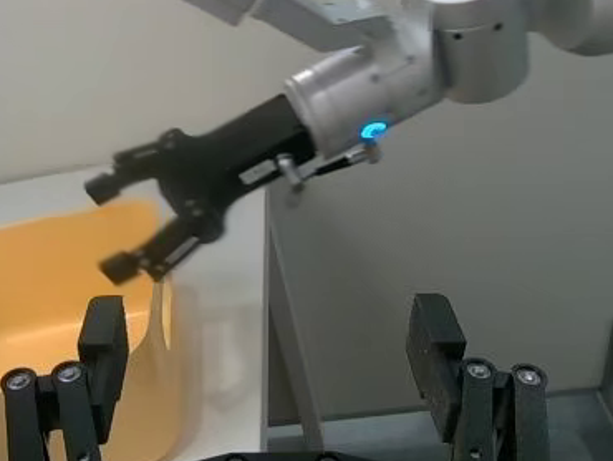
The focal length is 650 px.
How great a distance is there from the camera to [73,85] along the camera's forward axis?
2.654 ft

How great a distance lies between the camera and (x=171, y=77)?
0.810 metres

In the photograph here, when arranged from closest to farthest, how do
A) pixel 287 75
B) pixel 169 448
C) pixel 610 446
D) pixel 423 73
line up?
pixel 423 73
pixel 169 448
pixel 287 75
pixel 610 446

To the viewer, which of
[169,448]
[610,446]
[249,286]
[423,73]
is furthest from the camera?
[610,446]

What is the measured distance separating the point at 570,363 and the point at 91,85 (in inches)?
35.57

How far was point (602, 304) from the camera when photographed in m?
1.071

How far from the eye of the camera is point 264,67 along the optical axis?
0.809 m

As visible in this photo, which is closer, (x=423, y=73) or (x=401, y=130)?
(x=423, y=73)

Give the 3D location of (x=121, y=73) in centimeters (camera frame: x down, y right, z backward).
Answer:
(-19.6, -23.2, -80.4)

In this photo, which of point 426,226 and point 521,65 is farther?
point 426,226

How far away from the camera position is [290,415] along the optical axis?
3.915ft

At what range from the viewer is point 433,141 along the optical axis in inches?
34.75

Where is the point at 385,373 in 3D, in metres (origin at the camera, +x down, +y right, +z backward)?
(0.251, 0.136, -1.154)

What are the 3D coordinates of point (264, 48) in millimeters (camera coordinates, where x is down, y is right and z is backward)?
(-220, -52, -795)

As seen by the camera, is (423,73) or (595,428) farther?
(595,428)

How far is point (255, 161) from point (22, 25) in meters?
0.525

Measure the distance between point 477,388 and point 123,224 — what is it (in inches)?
15.59

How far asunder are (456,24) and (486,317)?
30.77 inches

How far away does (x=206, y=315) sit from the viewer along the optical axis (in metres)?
0.622

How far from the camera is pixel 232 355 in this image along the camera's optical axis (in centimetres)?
57.3

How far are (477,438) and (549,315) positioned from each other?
100.7cm

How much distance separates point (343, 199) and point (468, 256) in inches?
8.54

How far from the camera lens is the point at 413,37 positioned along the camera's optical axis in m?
0.382
